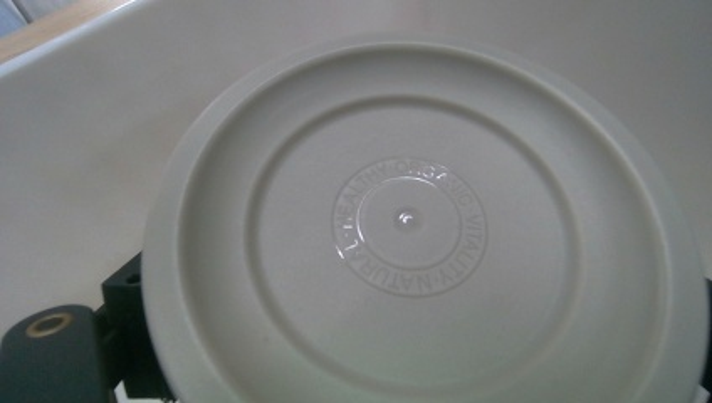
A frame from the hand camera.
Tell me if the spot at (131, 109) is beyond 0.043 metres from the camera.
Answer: yep
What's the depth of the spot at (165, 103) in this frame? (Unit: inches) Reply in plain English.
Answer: The spot at (165, 103) sits 4.4 inches from the camera.
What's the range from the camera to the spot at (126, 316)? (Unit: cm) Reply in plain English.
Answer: The range from the camera to the spot at (126, 316) is 6.6 centimetres.
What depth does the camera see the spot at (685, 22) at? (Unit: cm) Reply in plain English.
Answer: The spot at (685, 22) is at a depth of 19.7 centimetres.
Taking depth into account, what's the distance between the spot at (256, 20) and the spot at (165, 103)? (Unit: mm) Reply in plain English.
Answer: The spot at (165, 103) lies at a distance from the spot at (256, 20) of about 38 millimetres.
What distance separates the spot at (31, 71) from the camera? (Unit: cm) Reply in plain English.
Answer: The distance from the camera to the spot at (31, 71) is 8.6 centimetres.
